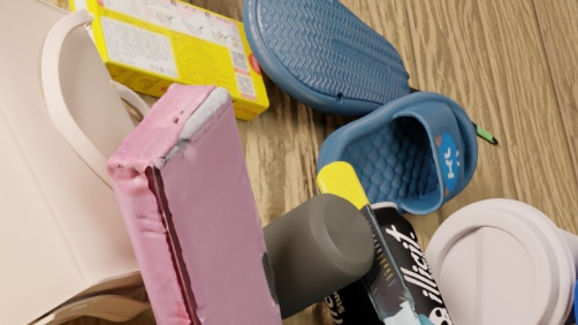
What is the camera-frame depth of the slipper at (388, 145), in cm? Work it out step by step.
Edge pixels: (318, 152), (477, 152)
Real span parallel to the image plane: about 13.3 cm
Span in the image = 477 - 318 = 159 px
Focal length: about 1060 px
Distance from the camera = focal length * real span / span in the image = 1060 * 13.3 / 159 = 88.7 cm
